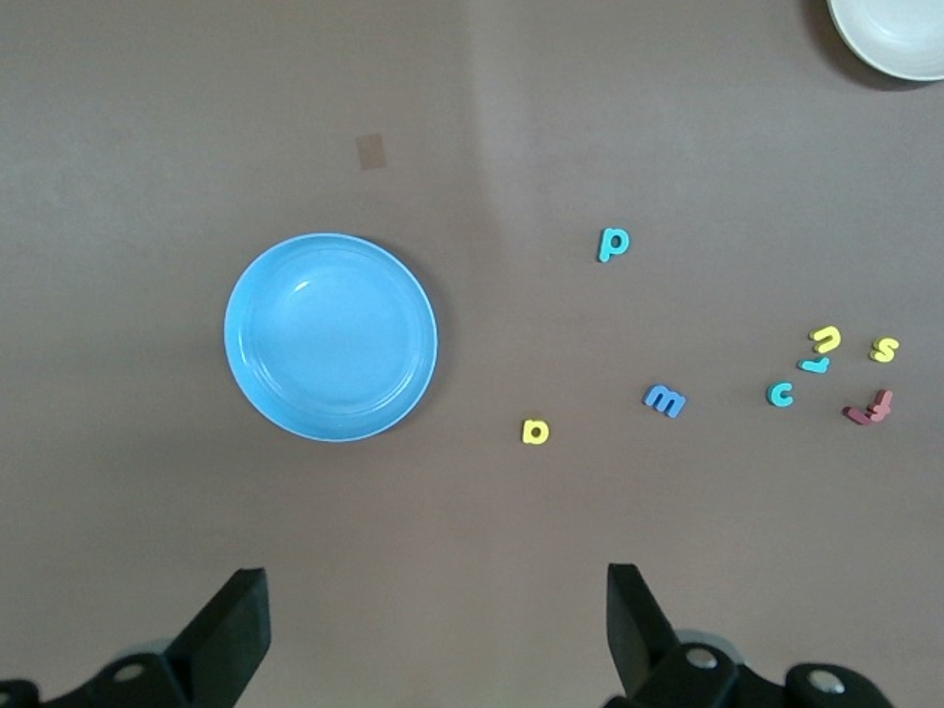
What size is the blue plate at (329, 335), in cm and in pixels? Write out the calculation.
Physical span ≈ 19.7 cm
Opposite edges: (224, 337), (437, 337)
Apparent span = 437 − 224 = 213 px
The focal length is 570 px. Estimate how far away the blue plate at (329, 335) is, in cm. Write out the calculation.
Depth = focal length × physical span ÷ apparent span = 570 × 19.7 ÷ 213 = 52.7 cm
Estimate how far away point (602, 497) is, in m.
0.597
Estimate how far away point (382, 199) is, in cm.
52.8
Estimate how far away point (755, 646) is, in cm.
64.1
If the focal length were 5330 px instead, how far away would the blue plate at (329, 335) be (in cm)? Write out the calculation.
Depth = focal length × physical span ÷ apparent span = 5330 × 19.7 ÷ 213 = 493.0 cm
